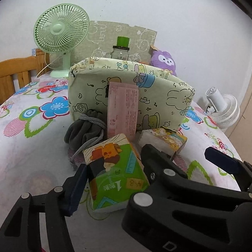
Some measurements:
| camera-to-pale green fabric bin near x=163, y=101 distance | 173 millimeters. |
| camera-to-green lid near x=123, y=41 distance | 411 millimeters. |
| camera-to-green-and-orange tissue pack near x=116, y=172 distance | 98 millimeters. |
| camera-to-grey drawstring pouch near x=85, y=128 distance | 143 millimeters. |
